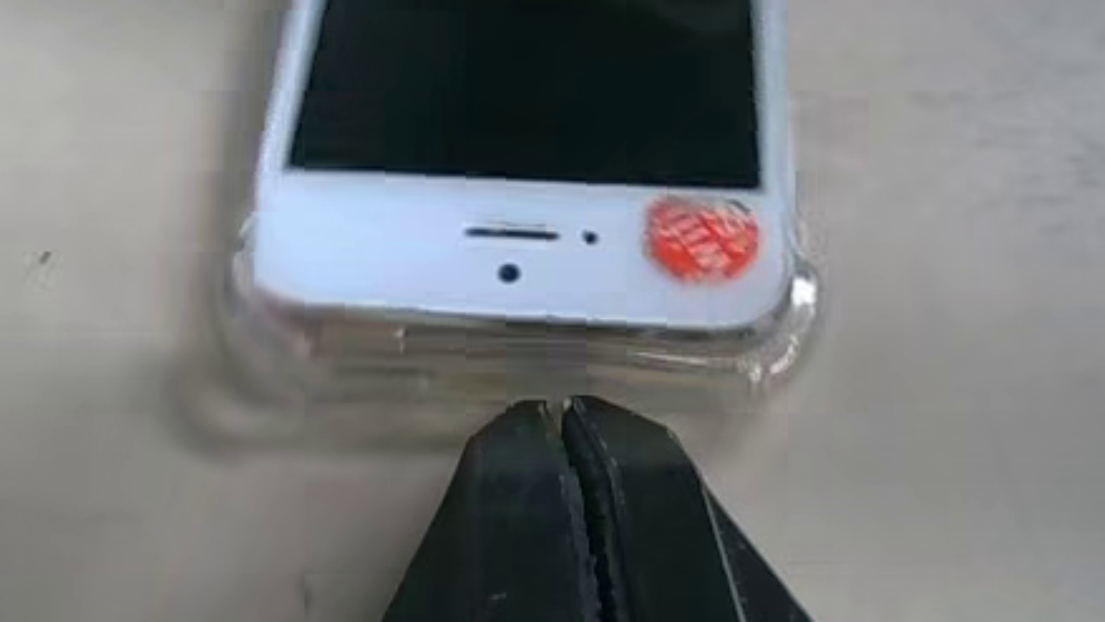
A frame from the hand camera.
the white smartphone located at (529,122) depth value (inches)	4.4
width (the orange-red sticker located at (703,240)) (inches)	0.5
